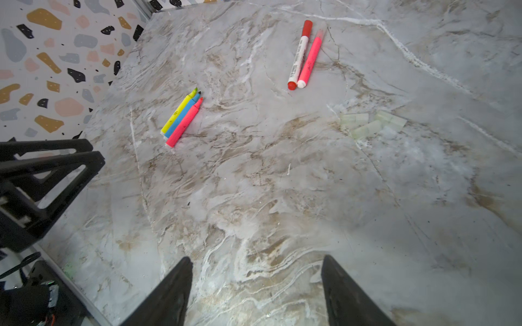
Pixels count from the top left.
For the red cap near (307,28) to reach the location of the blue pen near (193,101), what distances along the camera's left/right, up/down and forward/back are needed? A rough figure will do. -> Left by 233 millimetres, down by 117 millimetres and forward by 42 millimetres
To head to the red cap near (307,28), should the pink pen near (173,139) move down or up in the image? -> Up
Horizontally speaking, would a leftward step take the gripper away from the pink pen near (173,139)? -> Nope
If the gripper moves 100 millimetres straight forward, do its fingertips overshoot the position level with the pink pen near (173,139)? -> Nope
